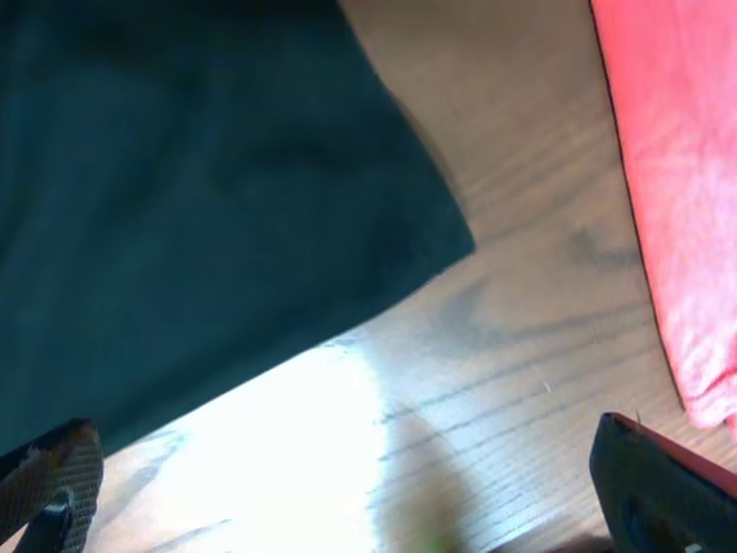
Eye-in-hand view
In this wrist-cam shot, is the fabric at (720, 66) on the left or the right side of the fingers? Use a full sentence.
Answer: Horizontally, the fabric at (720, 66) is offset from the gripper to the right.
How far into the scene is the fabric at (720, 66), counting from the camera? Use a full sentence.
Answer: From where the picture was taken, the fabric at (720, 66) is about 23.0 cm away.
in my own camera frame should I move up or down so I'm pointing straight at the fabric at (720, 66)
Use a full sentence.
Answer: In the wrist camera frame, the gripper points at the fabric at (720, 66) by going up.
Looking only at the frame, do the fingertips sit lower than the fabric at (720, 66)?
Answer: Yes.
